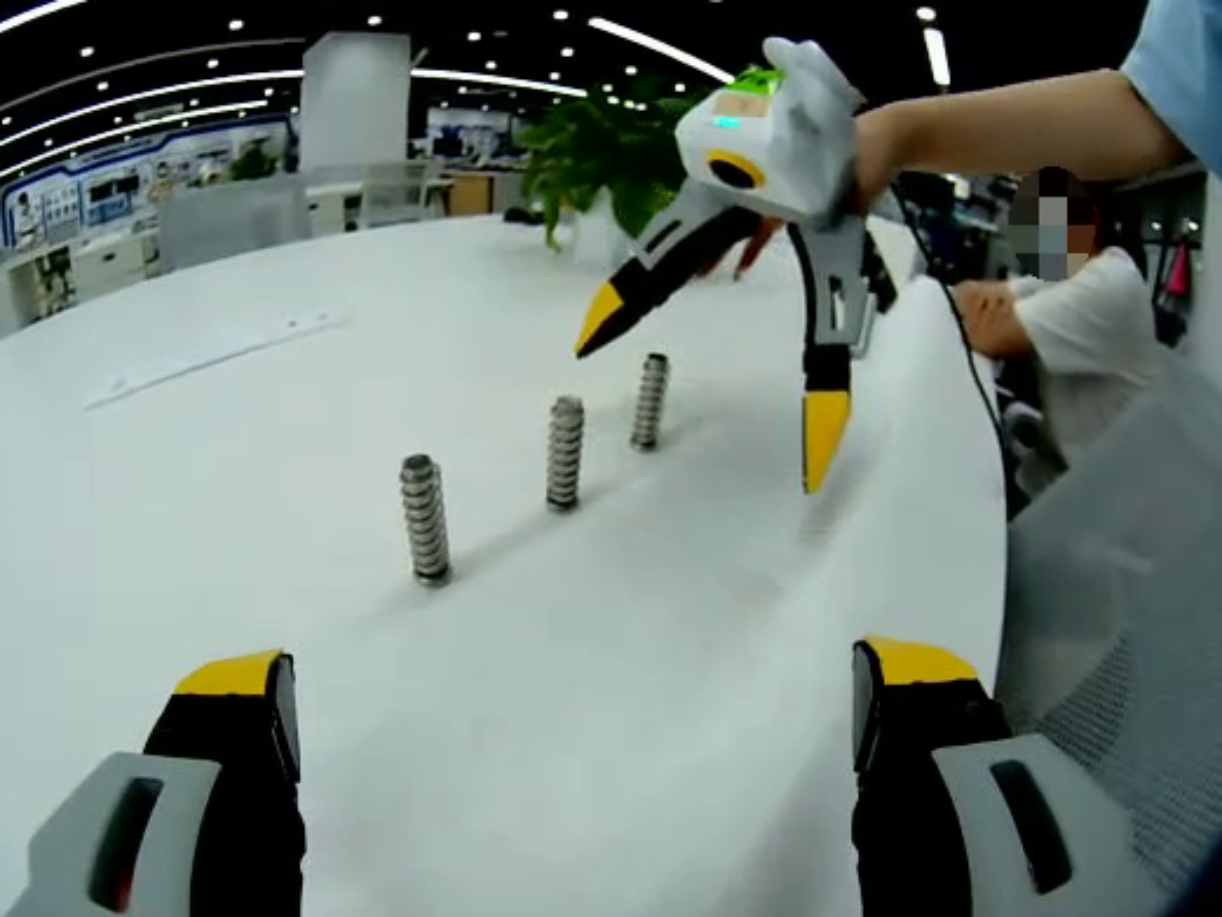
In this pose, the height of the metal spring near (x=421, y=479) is 2 inches.
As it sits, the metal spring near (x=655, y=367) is 2 inches tall.
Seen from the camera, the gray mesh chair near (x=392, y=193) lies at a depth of 107 inches.
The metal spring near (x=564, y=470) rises 2 inches from the table.
